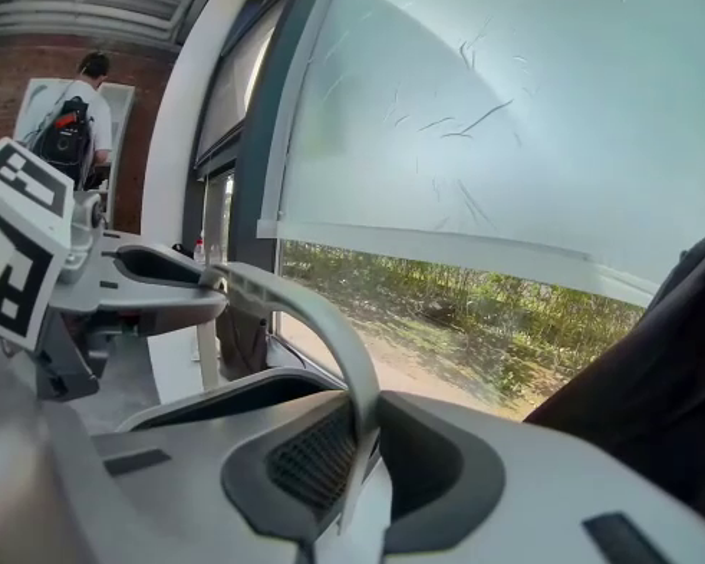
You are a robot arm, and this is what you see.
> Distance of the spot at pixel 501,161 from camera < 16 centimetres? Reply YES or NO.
NO.
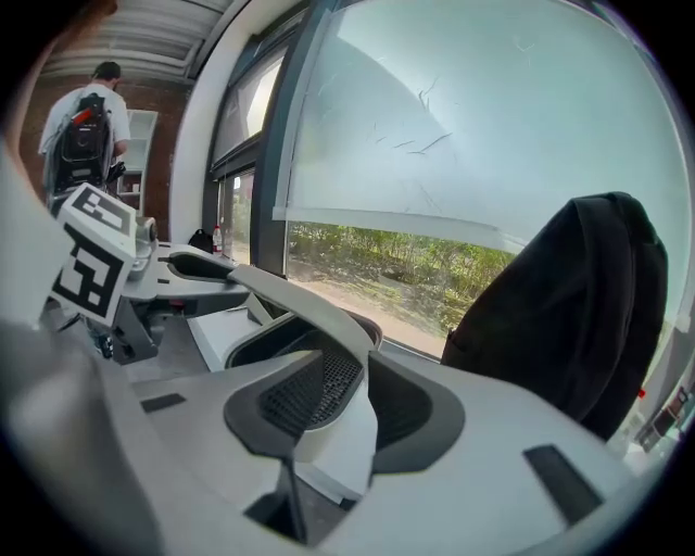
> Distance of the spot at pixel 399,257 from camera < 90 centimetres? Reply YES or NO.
YES.
